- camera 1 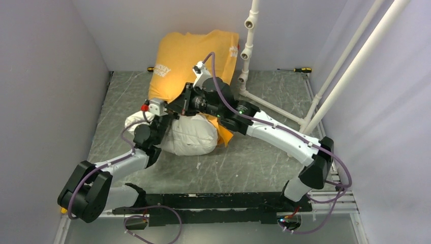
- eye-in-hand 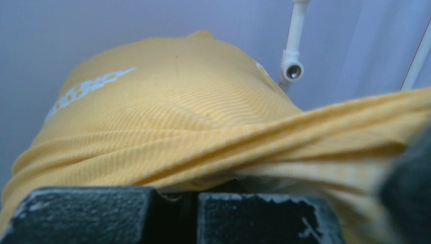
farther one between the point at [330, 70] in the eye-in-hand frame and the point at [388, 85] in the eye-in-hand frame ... The point at [330, 70] in the eye-in-hand frame
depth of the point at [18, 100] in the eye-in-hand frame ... 0.423 metres
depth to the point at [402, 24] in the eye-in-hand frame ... 0.611 metres
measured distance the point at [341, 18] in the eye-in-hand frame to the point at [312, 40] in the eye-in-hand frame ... 0.126 metres
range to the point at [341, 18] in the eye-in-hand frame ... 0.695 metres
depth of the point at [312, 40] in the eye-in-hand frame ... 0.685 metres
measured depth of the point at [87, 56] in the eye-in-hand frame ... 0.443 metres
